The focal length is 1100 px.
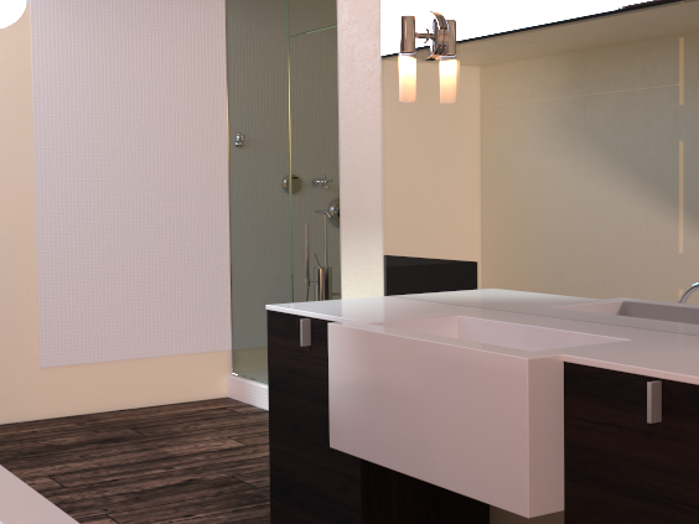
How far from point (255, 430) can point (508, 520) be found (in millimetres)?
2754

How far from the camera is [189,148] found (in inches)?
230

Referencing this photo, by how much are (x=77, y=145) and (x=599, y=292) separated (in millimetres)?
3797

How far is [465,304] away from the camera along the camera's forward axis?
104 inches

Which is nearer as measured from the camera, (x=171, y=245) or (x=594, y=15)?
(x=594, y=15)

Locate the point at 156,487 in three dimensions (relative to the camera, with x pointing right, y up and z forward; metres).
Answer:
(-0.74, -0.87, 4.22)

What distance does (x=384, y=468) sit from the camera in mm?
2440

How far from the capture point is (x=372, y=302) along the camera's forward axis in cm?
274

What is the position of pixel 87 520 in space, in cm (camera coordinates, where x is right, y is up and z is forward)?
(-91, -90, 380)

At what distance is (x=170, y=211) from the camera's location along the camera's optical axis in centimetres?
580

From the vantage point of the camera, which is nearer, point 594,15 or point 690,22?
point 690,22

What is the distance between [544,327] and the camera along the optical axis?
222 cm

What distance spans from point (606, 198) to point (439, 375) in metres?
0.54

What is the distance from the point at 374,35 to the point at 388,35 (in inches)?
3.3

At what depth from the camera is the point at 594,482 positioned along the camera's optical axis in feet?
5.97

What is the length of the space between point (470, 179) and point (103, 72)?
3.43 metres

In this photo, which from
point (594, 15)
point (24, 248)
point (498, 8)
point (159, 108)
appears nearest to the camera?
point (594, 15)

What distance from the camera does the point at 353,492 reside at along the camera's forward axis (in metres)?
2.44

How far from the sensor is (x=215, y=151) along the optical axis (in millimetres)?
5925

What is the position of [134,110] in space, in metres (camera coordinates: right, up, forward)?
(-1.12, 0.78, 5.66)

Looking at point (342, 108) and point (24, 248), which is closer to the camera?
point (342, 108)

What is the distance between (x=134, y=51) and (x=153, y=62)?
0.38 ft

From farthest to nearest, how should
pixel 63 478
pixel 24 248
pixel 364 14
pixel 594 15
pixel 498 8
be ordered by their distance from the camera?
pixel 24 248
pixel 63 478
pixel 364 14
pixel 498 8
pixel 594 15
